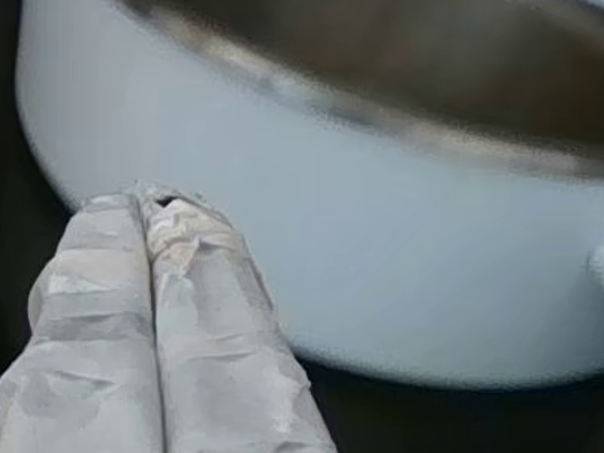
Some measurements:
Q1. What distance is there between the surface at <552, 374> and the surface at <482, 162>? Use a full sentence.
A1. The surface at <552, 374> and the surface at <482, 162> sit about 11.5 centimeters from each other.

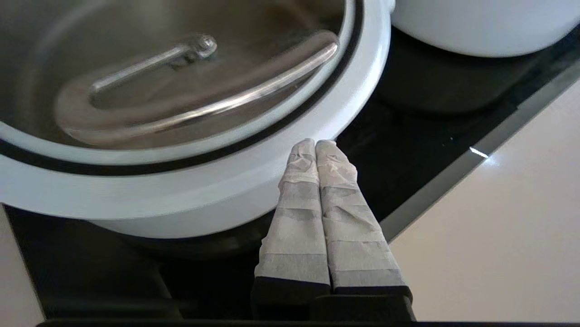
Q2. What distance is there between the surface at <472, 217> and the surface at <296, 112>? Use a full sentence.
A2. The surface at <472, 217> and the surface at <296, 112> sit about 23.7 centimeters from each other.

